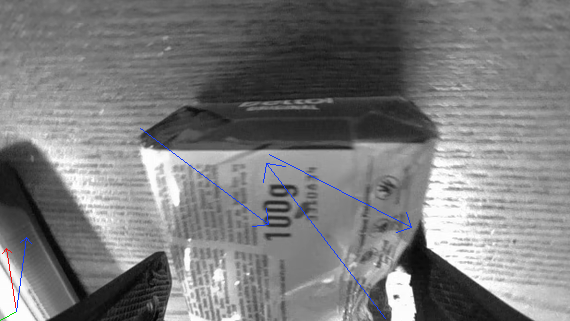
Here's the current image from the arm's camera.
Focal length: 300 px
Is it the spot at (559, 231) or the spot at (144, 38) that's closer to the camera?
The spot at (144, 38)
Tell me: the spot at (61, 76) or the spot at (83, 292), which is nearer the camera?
The spot at (61, 76)
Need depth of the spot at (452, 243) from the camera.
94 mm
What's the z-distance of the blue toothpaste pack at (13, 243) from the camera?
85 mm
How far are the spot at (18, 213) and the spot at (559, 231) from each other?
161 mm
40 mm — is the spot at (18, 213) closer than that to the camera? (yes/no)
No
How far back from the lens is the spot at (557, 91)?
72 mm
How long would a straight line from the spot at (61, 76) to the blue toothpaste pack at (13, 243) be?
52 mm
